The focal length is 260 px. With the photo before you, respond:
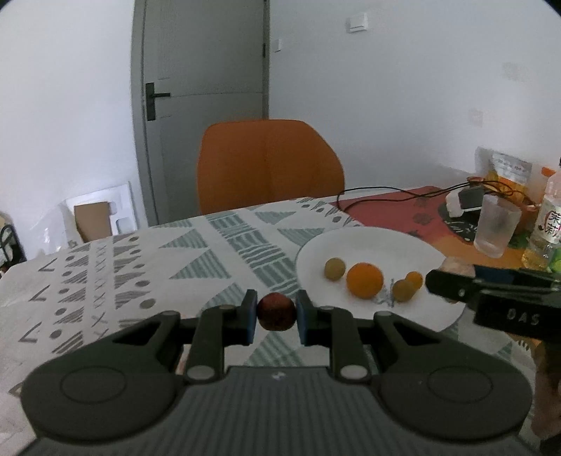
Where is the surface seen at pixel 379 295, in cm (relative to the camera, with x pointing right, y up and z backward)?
(11.9, -7.3, -28.5)

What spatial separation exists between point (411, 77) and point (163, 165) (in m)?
1.408

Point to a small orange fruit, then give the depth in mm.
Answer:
(414, 279), 284 mm

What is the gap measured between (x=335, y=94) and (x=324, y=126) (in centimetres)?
18.4

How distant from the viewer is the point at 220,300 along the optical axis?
277 mm

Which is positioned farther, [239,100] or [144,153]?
[239,100]

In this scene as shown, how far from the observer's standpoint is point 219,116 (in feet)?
4.957

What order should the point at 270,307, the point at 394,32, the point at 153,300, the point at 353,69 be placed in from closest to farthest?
the point at 270,307 → the point at 153,300 → the point at 394,32 → the point at 353,69

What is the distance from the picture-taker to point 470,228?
46.9 cm

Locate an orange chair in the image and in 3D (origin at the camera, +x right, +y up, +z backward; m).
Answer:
(268,165), at (-0.030, 0.214, -0.792)

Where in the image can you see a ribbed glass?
(496, 226)

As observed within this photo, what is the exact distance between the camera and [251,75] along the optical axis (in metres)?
1.488

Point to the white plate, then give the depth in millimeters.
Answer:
(351, 242), 350 millimeters

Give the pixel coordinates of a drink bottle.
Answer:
[549, 225]

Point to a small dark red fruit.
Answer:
(276, 311)

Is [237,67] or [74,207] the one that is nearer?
[74,207]

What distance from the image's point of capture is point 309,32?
1.073m

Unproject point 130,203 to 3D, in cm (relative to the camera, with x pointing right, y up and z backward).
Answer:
(-92.2, 19.2, -142.7)

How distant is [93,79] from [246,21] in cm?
103.5

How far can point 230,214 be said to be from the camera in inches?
19.21

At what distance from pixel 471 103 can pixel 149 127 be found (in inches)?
62.13

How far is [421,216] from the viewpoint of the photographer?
1.694 ft

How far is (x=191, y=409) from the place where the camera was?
0.146 feet
